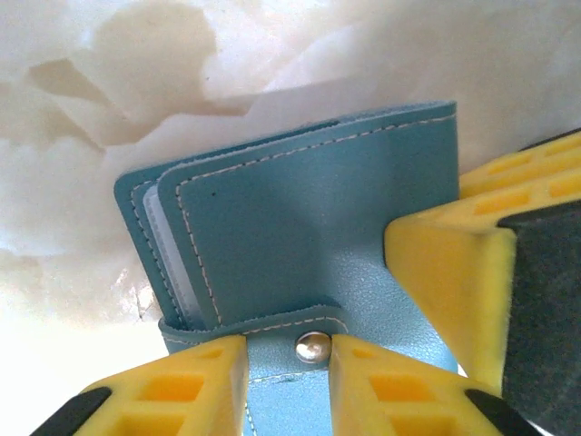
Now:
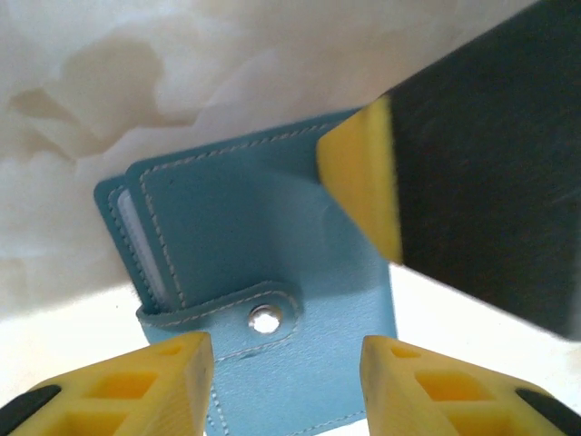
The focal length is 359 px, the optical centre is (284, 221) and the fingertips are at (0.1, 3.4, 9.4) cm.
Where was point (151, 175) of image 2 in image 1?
[189, 186]
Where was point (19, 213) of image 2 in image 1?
[37, 207]
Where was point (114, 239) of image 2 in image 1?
[135, 241]
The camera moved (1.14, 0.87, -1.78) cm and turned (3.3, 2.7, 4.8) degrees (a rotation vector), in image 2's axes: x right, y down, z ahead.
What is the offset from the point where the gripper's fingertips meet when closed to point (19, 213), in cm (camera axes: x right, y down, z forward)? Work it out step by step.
Same point in image 1: (37, 207)
Lens distortion: small
Corrected for the turn = (37, 207) rotated by (-3.3, -2.7, -4.8) degrees = (12, 250)
Disparity in y = 250 − 213 = 37 px
Pixels from centre = 250 − 221 = 29 px
Depth = (focal length × move down − pixels from centre × move ahead) ÷ disparity = (359 × 0.87 − 29 × (-1.78)) ÷ 37 = (312.33 − (-51.62)) ÷ 37 = 363.95 ÷ 37 = 9.8 cm
Right of the camera = (x − centre x) × depth ÷ focal length = (19 − 284) × 9.8 ÷ 359 = -7.2 cm
Down from the camera = (y − centre y) × depth ÷ focal length = (213 − 221) × 9.8 ÷ 359 = -0.2 cm
From the fingertips = (right, down, depth) − fingertips = (-7.2, -0.2, 9.8) − (0.1, 3.4, 9.4) = (-7.3, -3.6, 0.4) cm
Would closing now pinch that exact spot? no
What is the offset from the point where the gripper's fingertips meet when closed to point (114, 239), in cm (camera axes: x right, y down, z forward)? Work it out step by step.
Same point in image 1: (135, 241)
Lens distortion: small
Corrected for the turn = (135, 241) rotated by (-3.3, -2.7, -4.8) degrees = (117, 276)
Disparity in y = 276 − 239 = 37 px
Pixels from centre = 276 − 221 = 55 px
Depth = (focal length × move down − pixels from centre × move ahead) ÷ disparity = (359 × 0.87 − 55 × (-1.78)) ÷ 37 = (312.33 − (-97.9)) ÷ 37 = 410.23 ÷ 37 = 11.1 cm
Right of the camera = (x − centre x) × depth ÷ focal length = (114 − 284) × 11.1 ÷ 359 = -5.3 cm
Down from the camera = (y − centre y) × depth ÷ focal length = (239 − 221) × 11.1 ÷ 359 = 0.6 cm
From the fingertips = (right, down, depth) − fingertips = (-5.3, 0.6, 11.1) − (0.1, 3.4, 9.4) = (-5.4, -2.8, 1.7) cm
Would closing now pinch that exact spot? no
